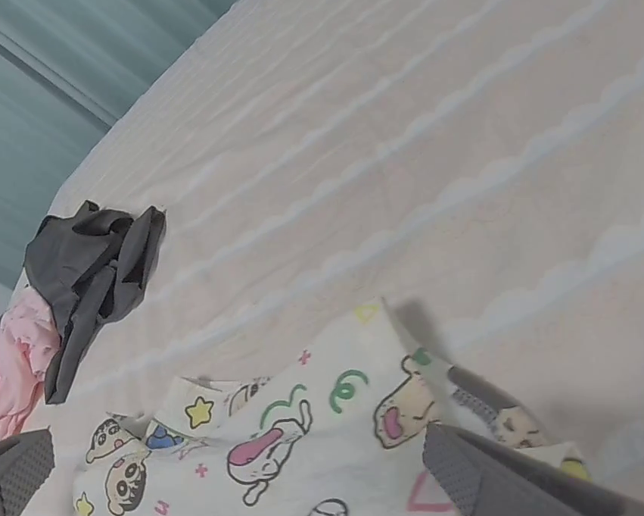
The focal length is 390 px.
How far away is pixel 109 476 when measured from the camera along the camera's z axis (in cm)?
20.9

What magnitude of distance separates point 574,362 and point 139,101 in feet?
4.31

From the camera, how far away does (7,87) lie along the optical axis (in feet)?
3.96

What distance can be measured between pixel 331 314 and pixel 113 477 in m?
0.17

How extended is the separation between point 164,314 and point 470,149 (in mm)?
299

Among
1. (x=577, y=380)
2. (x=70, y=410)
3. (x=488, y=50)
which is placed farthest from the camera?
(x=70, y=410)

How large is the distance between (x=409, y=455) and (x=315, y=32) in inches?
19.95

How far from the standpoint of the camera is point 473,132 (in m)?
0.25

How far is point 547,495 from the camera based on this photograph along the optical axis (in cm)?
5.6

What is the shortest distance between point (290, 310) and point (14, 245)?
7.735 feet

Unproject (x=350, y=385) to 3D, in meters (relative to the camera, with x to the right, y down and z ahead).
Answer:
(0.014, 0.058, 0.178)

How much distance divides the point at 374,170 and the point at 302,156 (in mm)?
91

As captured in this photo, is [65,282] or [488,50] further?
[65,282]

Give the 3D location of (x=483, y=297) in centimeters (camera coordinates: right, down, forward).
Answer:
(8.1, 2.0, 19.6)

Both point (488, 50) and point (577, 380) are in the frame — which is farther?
point (488, 50)

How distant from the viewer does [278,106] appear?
1.438 ft

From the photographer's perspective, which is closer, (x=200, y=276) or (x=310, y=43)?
(x=200, y=276)

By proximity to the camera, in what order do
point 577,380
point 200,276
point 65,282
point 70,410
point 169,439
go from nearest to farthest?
point 577,380 < point 169,439 < point 200,276 < point 70,410 < point 65,282

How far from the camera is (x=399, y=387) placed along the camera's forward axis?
0.17 metres

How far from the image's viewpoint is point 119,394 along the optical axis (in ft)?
1.11

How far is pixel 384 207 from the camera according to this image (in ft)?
0.87

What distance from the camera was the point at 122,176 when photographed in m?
0.75

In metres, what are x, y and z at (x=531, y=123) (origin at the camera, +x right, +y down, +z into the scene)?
(0.129, -0.078, 0.224)
